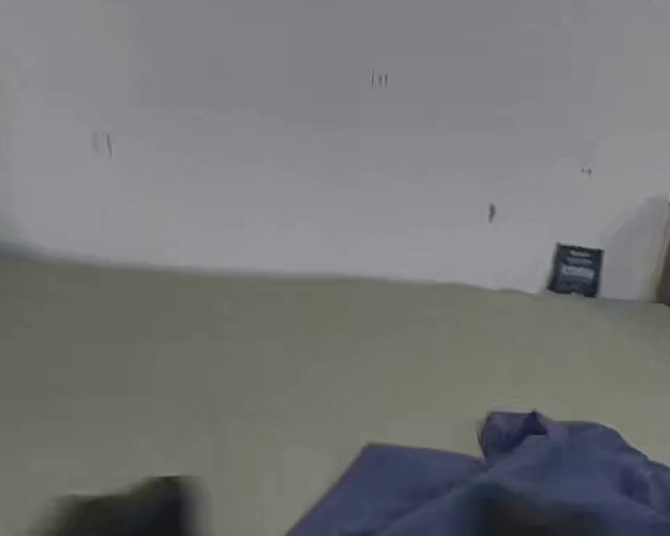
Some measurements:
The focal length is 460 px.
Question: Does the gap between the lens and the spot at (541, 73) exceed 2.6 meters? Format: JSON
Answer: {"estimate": false}

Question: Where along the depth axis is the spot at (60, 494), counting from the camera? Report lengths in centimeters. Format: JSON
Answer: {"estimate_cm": 34.9}

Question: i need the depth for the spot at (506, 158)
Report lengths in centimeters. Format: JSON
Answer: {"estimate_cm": 110.0}

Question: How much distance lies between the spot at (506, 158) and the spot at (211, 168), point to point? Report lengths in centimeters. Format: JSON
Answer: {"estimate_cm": 72.3}

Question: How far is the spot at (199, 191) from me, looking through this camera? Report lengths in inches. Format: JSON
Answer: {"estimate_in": 41.4}

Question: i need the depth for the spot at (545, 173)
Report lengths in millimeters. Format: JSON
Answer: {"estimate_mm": 1120}

